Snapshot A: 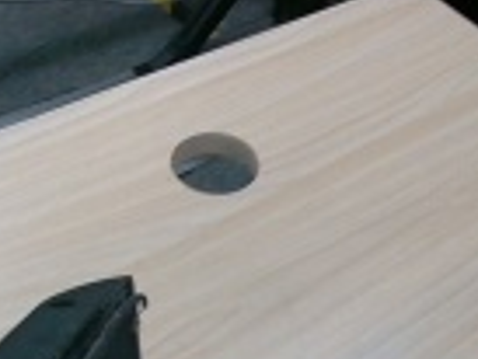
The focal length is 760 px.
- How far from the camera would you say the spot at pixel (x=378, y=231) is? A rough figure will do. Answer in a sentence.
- Looking through the camera, the spot at pixel (x=378, y=231) is about 16 in away.
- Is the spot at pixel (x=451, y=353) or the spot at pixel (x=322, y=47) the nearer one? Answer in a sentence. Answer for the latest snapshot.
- Of the two, the spot at pixel (x=451, y=353) and the spot at pixel (x=322, y=47), the one nearest the camera is the spot at pixel (x=451, y=353).
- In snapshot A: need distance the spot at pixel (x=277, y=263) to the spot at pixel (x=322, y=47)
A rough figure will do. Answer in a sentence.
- The segment joining the spot at pixel (x=277, y=263) and the spot at pixel (x=322, y=47) has a length of 8 in.
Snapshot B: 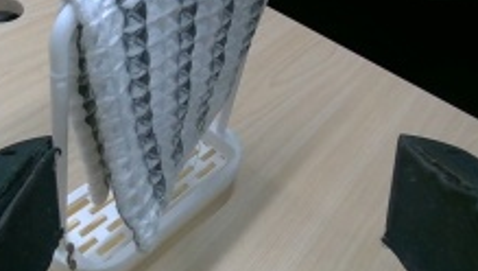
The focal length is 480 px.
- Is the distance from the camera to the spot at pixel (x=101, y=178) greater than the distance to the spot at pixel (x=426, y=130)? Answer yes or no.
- No
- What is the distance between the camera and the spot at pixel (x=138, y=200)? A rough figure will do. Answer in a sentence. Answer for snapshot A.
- The depth of the spot at pixel (x=138, y=200) is 16 in.
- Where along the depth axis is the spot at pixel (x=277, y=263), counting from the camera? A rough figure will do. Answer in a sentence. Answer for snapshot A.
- The camera sees the spot at pixel (x=277, y=263) at a depth of 15 in.
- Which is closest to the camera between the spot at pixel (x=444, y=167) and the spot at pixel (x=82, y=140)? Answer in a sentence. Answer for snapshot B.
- Between the spot at pixel (x=444, y=167) and the spot at pixel (x=82, y=140), the lens is nearest to the spot at pixel (x=444, y=167).
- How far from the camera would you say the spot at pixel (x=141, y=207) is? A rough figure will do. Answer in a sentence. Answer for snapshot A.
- The spot at pixel (x=141, y=207) has a depth from the camera of 16 in.
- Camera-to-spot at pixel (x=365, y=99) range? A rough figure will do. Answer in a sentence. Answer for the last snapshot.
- The spot at pixel (x=365, y=99) appears at a camera distance of 19 in.
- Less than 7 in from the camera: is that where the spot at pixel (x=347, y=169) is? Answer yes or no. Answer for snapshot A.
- No
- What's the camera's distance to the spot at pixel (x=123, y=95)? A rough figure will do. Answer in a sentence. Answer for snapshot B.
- Looking through the camera, the spot at pixel (x=123, y=95) is about 7 in away.
